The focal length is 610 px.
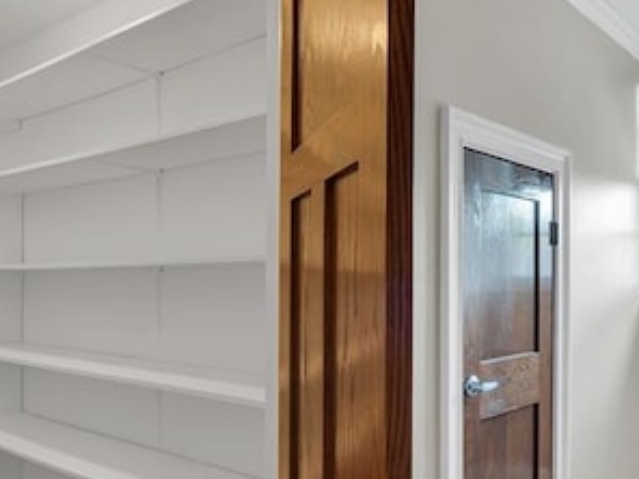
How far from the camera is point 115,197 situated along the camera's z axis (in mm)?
3073

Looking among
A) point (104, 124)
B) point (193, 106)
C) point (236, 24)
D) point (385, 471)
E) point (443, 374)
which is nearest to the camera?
point (385, 471)

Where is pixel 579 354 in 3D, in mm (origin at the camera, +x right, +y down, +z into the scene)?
(1130, 499, 2452)

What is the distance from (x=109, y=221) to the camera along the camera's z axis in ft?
10.2

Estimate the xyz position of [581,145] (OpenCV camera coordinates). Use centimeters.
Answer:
(115, -42, 253)

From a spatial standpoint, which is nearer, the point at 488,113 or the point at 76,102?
the point at 488,113

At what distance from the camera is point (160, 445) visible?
269cm

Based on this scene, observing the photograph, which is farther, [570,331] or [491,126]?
[570,331]

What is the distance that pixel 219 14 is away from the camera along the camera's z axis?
2051mm

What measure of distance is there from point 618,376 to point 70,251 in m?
2.78

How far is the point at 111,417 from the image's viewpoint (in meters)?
2.99

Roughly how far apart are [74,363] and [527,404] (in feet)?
6.12

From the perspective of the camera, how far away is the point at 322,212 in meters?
1.08

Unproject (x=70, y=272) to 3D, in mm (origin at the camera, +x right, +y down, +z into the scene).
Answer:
(-1180, 186, 3380)

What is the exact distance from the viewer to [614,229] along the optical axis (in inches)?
108

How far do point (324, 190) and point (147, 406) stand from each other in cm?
203

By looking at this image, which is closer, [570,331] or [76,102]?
[570,331]

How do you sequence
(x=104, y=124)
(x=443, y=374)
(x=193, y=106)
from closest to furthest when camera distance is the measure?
(x=443, y=374) < (x=193, y=106) < (x=104, y=124)

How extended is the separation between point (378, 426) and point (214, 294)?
1.76m

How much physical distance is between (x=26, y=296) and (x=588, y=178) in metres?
3.03

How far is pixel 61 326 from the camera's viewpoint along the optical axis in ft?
11.3

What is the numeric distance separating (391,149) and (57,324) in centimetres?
307

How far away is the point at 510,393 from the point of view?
6.90ft
